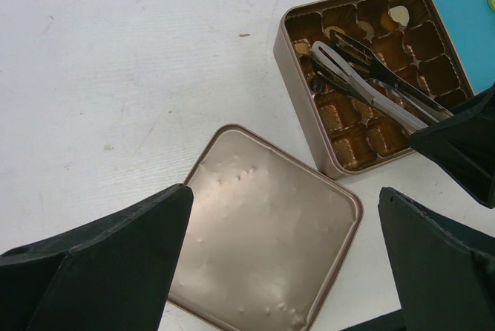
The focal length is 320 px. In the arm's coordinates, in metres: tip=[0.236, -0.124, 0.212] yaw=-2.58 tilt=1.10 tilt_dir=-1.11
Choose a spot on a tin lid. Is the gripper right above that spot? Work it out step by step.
Tin lid: at (271, 220)
Where the gripper would land: (251, 208)
Gap right in the picture ≈ 0.022 m
Gap up in the picture ≈ -0.012 m
Picture right, in the arm's axes = (cos(yaw), sin(yaw)) = (cos(-2.58), sin(-2.58)) = (-0.846, -0.533)
Picture up, in the arm's axes = (-sin(yaw), cos(yaw)) = (0.533, -0.846)
Move = gap right × picture right + gap up × picture up = 0.022 × (-0.846, -0.533) + (-0.012) × (0.533, -0.846) = (-0.025, -0.002) m
Goal = tip + move = (0.236, -0.124) + (-0.025, -0.002) = (0.211, -0.126) m
Length of the move = √((-0.025)² + (-0.002)²) = 0.025 m
Lined up (within 0.02 m)? 0.025 ≥ 0.02, so no
